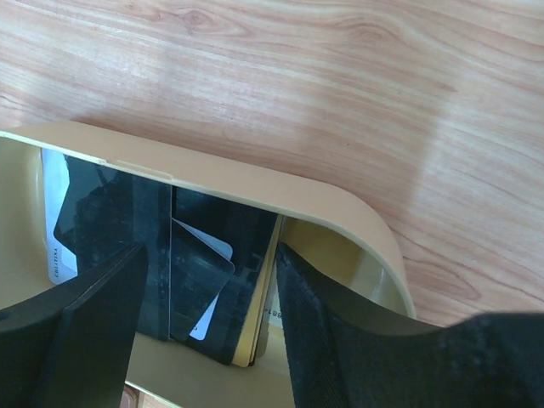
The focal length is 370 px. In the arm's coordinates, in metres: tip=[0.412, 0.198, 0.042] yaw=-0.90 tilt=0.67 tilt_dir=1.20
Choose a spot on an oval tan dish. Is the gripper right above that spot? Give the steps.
Oval tan dish: at (164, 163)
Where the gripper would land: (210, 247)
Error right in the image ~ -0.010 m
Error up in the image ~ 0.037 m
Image right, in the arm's axes = (cos(yaw), sin(yaw)) = (cos(-0.90), sin(-0.90)) = (0.622, -0.783)
Image up, in the arm's axes = (-sin(yaw), cos(yaw)) = (0.783, 0.622)
Move = error right * image right + error up * image up = -0.010 * (0.622, -0.783) + 0.037 * (0.783, 0.622) = (0.023, 0.031) m
Goal = tip + move = (0.412, 0.198) + (0.023, 0.031) = (0.435, 0.229) m
Length of the move = sqrt(0.023**2 + 0.031**2) = 0.039 m
Lined up (within 0.02 m)? 0.039 >= 0.02, so no
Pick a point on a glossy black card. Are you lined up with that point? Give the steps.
Glossy black card: at (114, 214)
Where the gripper would land: (210, 247)
Error right in the image ~ -0.046 m
Error up in the image ~ 0.008 m
Image right, in the arm's axes = (cos(yaw), sin(yaw)) = (cos(-0.90), sin(-0.90)) = (0.622, -0.783)
Image up, in the arm's axes = (-sin(yaw), cos(yaw)) = (0.783, 0.622)
Move = error right * image right + error up * image up = -0.046 * (0.622, -0.783) + 0.008 * (0.783, 0.622) = (-0.022, 0.041) m
Goal = tip + move = (0.412, 0.198) + (-0.022, 0.041) = (0.390, 0.239) m
Length of the move = sqrt((-0.022)**2 + 0.041**2) = 0.047 m
Lined up (within 0.02 m)? 0.047 >= 0.02, so no
